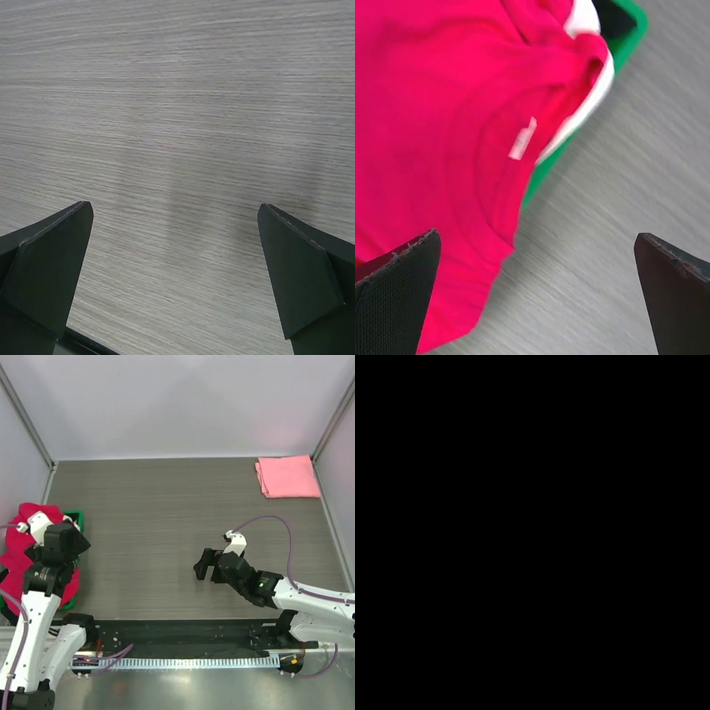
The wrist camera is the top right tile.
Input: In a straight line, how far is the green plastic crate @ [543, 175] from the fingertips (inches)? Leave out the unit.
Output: 5.1
